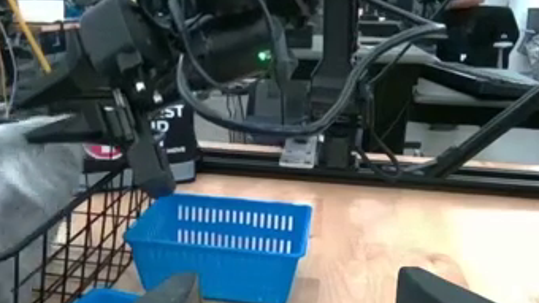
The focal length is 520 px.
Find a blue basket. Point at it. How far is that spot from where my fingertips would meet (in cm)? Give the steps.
Where the fingertips would meet: at (299, 285), depth ≈ 11.0 cm
Blue basket: at (256, 235), depth ≈ 50.5 cm
Ahead = object depth - fingertip depth = 50.5 - 11.0 = 39.5 cm
Right of the fingertips ≈ -0.6 cm
Down from the fingertips ≈ 2.0 cm
Total distance = √(ahead² + right² + down²) = √(39.5² + (-0.6)² + 2.0²) = 39.6 cm
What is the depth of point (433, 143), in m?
1.073
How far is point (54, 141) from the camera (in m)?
0.382
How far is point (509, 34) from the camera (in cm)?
320.9
